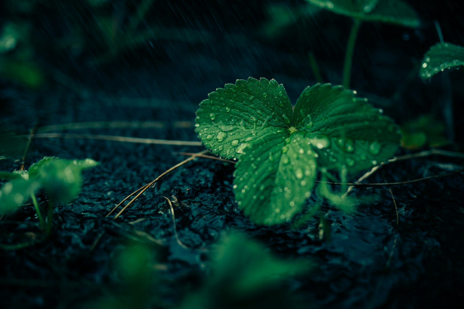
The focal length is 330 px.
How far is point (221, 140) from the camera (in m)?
0.161
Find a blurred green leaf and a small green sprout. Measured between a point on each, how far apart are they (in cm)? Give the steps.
Blurred green leaf: at (62, 177), depth ≈ 13.0 cm
Small green sprout: at (290, 141), depth ≈ 15.4 cm
Difference in the image plane ≈ 9.6 cm
Depth difference = 15.4 − 13.0 = 2.4 cm
Total distance = √(difference in the image plane² + depth difference²) = √(9.6² + 2.4²) = 9.9 cm
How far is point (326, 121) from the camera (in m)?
0.152
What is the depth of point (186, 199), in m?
0.165
